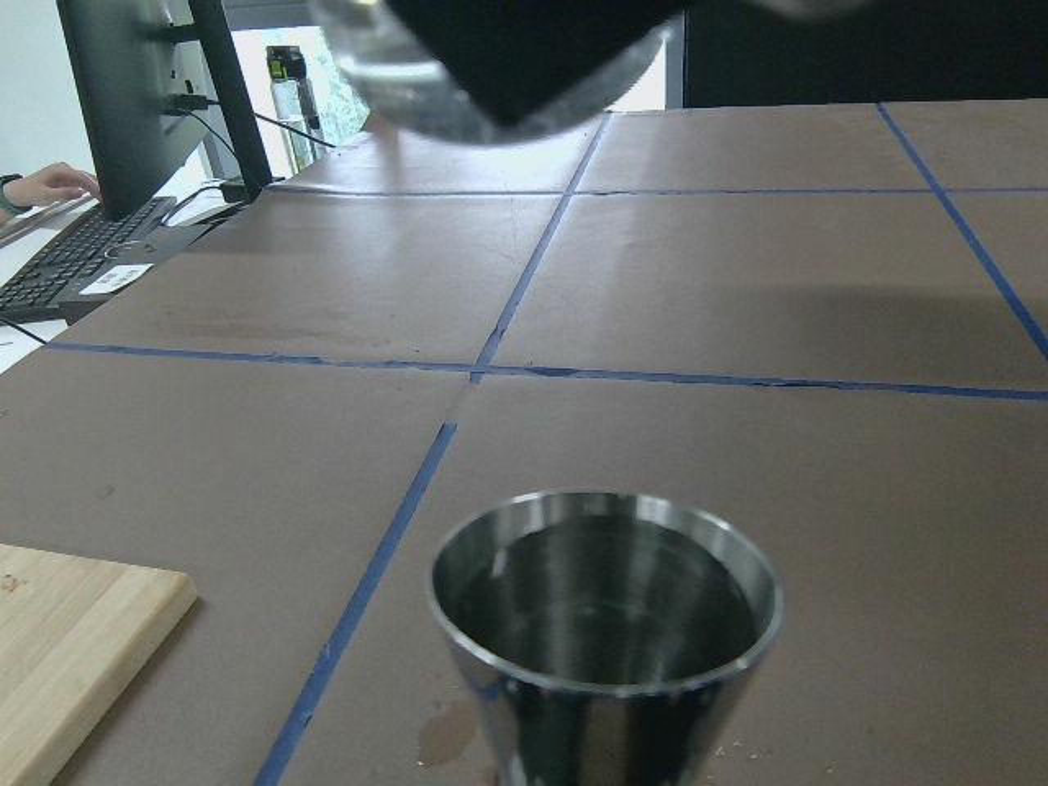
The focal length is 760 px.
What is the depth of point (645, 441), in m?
0.482
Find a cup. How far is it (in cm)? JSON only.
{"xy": [609, 621], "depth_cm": 12.6}
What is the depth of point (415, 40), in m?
0.117
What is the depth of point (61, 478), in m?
0.498
